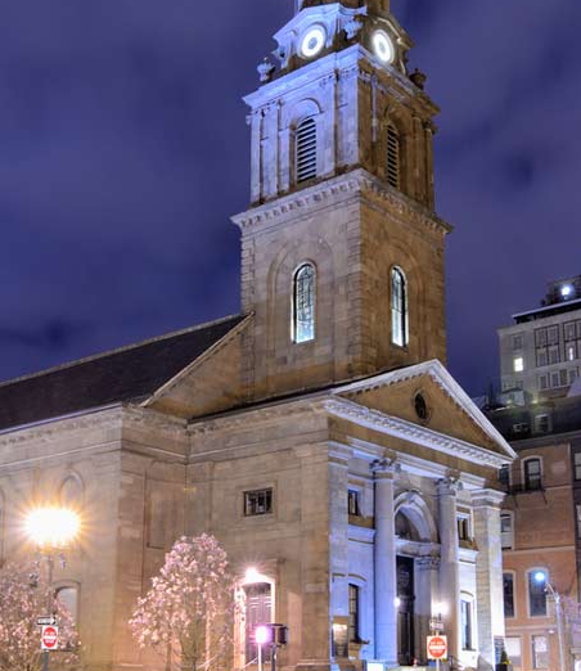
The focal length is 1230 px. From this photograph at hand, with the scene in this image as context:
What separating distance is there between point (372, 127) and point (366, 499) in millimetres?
17095

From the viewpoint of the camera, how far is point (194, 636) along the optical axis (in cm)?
4338

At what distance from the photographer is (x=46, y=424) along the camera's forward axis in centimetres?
5189

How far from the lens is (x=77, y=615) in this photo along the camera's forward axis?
161ft

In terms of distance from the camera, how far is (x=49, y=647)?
35.0 m

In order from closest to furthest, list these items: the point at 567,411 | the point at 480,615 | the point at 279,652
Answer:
the point at 279,652 → the point at 480,615 → the point at 567,411

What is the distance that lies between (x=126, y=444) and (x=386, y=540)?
35.8ft

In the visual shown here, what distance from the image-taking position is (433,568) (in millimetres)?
52963

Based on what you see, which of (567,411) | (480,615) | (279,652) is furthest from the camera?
(567,411)

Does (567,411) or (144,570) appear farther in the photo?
(567,411)

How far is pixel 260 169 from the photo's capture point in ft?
190

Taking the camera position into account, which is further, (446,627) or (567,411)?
(567,411)

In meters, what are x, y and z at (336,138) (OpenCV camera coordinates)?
(2.06, -8.90, 55.17)

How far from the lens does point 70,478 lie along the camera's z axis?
5134cm

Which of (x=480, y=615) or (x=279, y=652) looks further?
(x=480, y=615)

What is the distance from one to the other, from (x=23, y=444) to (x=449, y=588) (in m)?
19.3

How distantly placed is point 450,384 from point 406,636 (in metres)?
11.0

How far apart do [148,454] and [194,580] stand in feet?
24.5

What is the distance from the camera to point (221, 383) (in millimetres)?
53839

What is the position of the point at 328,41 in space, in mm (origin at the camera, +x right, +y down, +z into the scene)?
(1796, -13889, 57594)

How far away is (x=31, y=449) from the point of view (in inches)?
2109

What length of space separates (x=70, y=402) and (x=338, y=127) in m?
17.6

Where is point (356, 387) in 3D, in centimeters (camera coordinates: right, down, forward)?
(257, 201, 4811)
